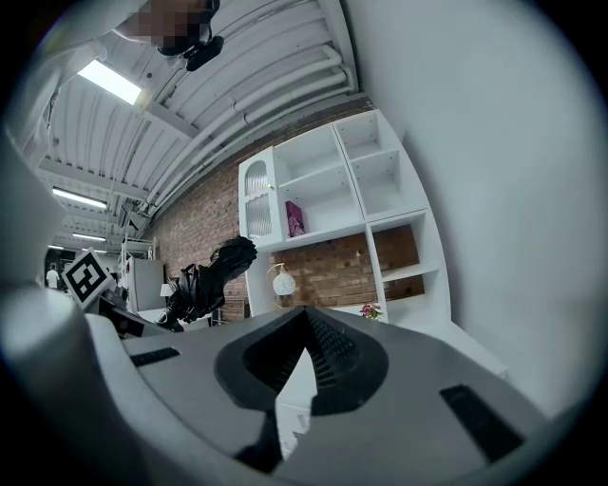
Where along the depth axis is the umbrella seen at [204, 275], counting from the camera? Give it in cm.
I'd estimate 22.5 centimetres.
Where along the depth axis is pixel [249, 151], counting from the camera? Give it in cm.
It's roughly 141.4 centimetres from the lens.
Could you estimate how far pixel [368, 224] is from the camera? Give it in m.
Depth: 0.606 metres.
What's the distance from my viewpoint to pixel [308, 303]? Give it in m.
Close to 0.981 metres.
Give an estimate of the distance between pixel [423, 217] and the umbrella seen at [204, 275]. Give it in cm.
Roughly 80.3 centimetres in a straight line.
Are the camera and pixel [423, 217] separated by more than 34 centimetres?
yep
